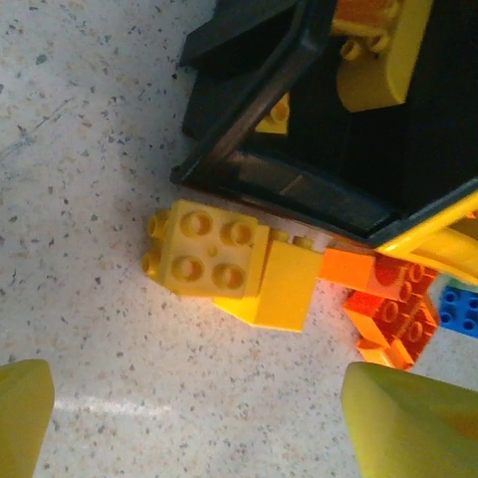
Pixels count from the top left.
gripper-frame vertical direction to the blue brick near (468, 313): down
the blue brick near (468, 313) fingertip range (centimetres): 27.4
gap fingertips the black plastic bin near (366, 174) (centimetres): 15.5
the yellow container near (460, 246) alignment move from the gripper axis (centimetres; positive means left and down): [-14.5, 2.8]
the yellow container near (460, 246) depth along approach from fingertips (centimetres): 12.2
